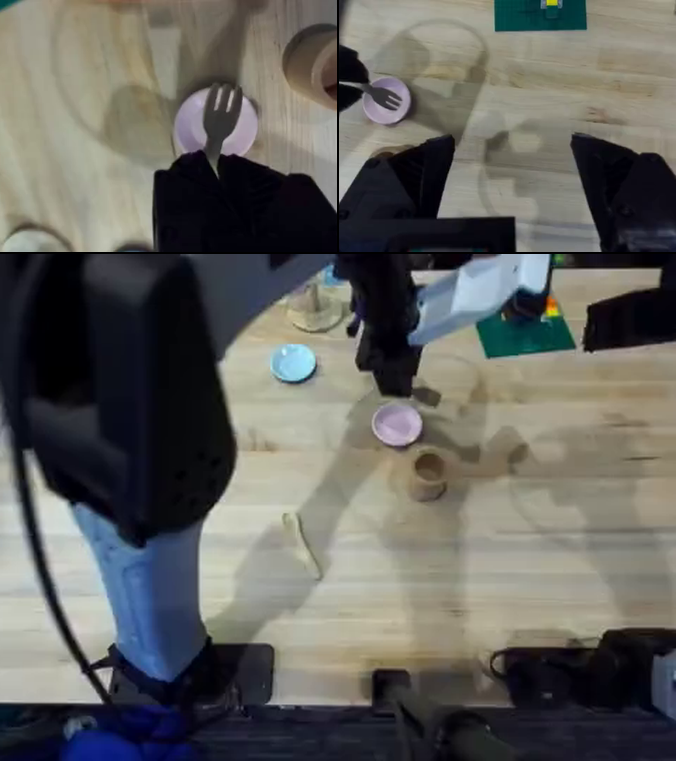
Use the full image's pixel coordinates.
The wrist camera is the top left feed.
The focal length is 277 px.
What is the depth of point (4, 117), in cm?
31.4
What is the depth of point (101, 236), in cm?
34.5
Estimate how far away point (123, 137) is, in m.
0.300
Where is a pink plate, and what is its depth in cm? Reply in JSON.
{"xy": [241, 130], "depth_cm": 27.3}
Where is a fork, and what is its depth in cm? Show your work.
Position in the image: (220, 114)
Edge pixels: (203, 124), (232, 131)
Size in the image = √((232 - 203)² + (131 - 124)²) = 30 px
Actual size ≈ 2.1 cm
Depth = focal length · actual size / size in the image = 277 · 2.1 / 30 = 19.4 cm
